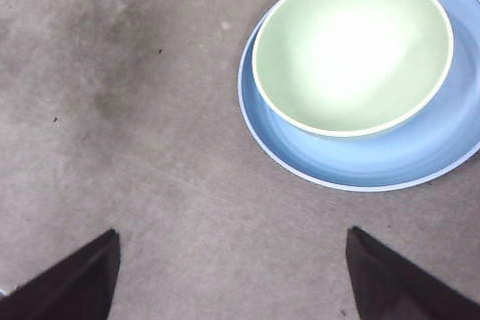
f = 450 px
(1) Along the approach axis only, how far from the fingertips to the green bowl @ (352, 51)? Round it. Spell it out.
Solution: Twenty-eight centimetres.
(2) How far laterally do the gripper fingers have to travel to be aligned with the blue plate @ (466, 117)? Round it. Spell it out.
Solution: Seventeen centimetres to the right.
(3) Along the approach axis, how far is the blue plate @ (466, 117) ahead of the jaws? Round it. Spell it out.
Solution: Twenty-one centimetres.
